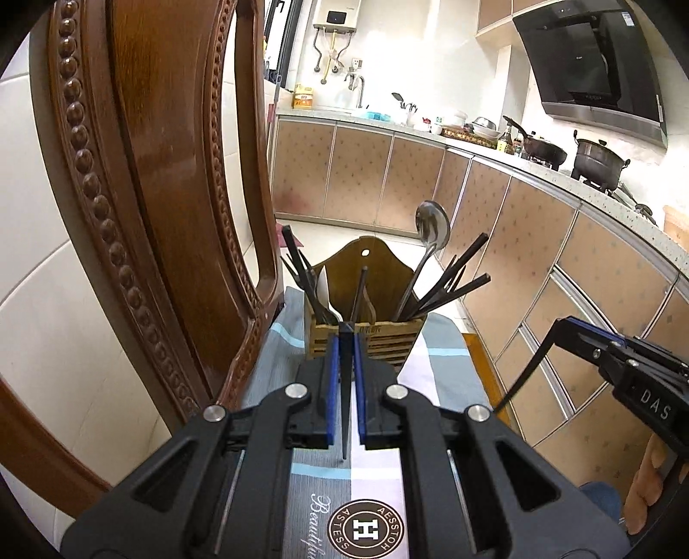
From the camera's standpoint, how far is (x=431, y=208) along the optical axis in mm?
322

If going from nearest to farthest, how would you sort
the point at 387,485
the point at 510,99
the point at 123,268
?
the point at 123,268, the point at 387,485, the point at 510,99

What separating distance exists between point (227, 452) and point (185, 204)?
18.0cm

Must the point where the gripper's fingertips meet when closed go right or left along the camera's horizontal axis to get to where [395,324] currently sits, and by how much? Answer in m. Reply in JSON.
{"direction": "right", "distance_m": 0.059}

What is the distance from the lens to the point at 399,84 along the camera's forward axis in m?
1.69

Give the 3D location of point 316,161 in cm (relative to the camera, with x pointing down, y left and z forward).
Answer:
(-73.1, 18.8, 162.9)

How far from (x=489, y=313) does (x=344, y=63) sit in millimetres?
2039

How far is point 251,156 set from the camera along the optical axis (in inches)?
11.66

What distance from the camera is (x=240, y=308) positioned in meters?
0.28

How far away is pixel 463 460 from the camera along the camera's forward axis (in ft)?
0.17

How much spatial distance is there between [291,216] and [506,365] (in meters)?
1.62

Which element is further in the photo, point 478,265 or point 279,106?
point 279,106

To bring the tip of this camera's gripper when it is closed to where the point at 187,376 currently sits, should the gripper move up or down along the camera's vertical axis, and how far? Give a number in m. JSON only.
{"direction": "down", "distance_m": 0.044}

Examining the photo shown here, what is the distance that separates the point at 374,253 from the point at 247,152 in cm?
20.6

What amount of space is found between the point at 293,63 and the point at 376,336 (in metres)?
2.24

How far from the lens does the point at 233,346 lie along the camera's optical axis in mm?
254

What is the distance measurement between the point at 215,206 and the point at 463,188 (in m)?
1.41

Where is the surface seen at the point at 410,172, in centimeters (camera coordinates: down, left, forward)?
(-67.8, -43.9, 166.2)

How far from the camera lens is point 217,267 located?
228mm

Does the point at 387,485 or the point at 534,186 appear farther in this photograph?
the point at 534,186

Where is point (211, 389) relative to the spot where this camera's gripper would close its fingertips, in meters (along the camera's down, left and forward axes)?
(0.071, 0.121, 0.071)

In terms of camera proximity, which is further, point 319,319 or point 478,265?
point 478,265

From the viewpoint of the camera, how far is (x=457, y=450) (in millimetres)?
59

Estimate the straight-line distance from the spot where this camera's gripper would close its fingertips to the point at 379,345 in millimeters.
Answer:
204

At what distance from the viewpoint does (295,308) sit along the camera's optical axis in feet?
1.50

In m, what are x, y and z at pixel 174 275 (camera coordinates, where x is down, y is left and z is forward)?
(0.002, 0.123, 0.162)

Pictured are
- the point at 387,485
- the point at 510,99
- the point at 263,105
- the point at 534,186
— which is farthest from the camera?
the point at 510,99
